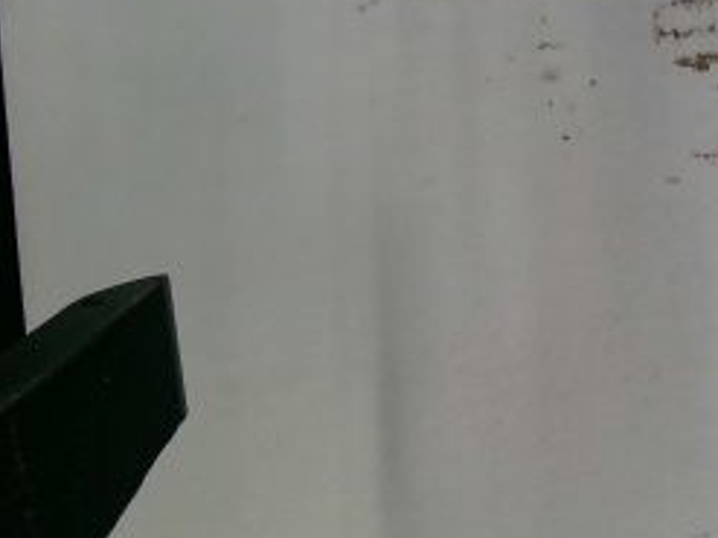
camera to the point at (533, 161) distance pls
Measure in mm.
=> About 214 millimeters.
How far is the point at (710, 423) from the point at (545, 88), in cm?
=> About 13.2 centimeters.
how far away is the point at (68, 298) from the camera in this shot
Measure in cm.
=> About 22.1 centimeters.
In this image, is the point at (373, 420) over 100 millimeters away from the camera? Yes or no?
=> Yes.
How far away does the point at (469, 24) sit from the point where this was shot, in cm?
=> About 21.4 centimeters.
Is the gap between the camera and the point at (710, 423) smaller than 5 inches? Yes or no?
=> No.
